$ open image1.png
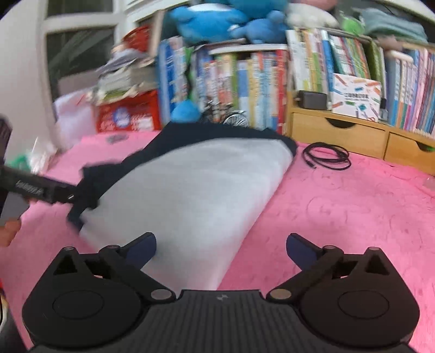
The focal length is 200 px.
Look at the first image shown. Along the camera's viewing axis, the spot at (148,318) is 4.4 centimetres out.
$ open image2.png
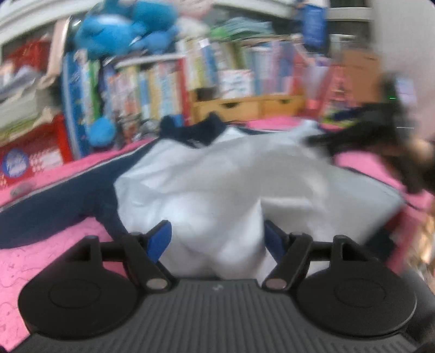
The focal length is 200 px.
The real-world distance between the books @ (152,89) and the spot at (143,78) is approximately 4.3 centimetres.
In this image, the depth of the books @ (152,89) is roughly 51.9 centimetres.
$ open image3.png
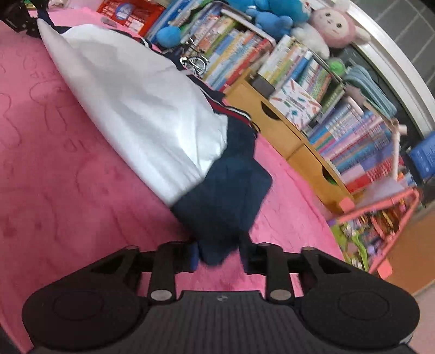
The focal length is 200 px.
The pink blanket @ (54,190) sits 10.2 centimetres from the camera.
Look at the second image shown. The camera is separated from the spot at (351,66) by 60.2 centimetres.
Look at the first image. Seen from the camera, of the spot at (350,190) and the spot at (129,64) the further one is the spot at (129,64).
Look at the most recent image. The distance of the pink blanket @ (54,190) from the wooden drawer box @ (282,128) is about 49.8 centimetres.
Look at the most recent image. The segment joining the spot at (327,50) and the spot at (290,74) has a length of 17.1 centimetres.
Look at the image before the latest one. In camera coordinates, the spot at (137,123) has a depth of 51.3 centimetres.
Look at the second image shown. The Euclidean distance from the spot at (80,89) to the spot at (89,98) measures 3.6 centimetres.
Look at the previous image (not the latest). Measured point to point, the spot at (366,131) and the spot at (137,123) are 51.9 centimetres apart.
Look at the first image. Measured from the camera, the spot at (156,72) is 52.1 centimetres away.
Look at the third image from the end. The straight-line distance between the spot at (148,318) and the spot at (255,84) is 52.3 centimetres.
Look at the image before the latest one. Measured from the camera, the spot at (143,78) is 49.5 centimetres away.
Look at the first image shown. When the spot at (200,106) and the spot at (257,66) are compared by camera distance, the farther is the spot at (200,106).
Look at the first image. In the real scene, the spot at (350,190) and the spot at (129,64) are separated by 62.5 centimetres, point to point.
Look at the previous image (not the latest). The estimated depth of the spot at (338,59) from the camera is 66.0 centimetres.
